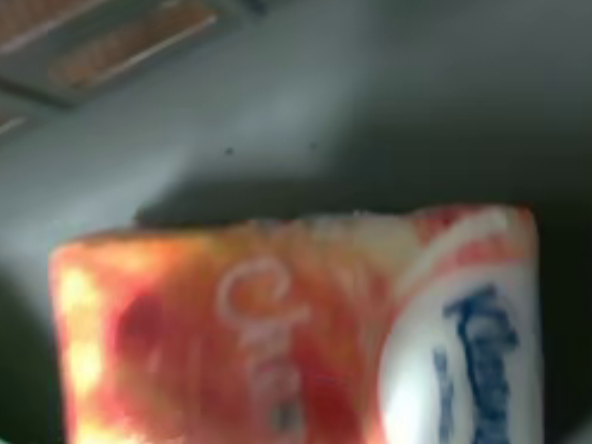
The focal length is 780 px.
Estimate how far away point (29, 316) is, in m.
0.145
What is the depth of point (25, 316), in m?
0.145
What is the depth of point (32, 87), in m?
0.130
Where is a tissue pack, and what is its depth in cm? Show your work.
Position in the image: (304, 385)
Endpoints: (64, 407), (539, 390)
Apparent size = sqrt((539 - 64)^2 + (407 - 390)^2) = 475 px
Actual size ≈ 7.0 cm
Distance = focal length * actual size / apparent size = 780 * 7.0 / 475 = 11.5 cm
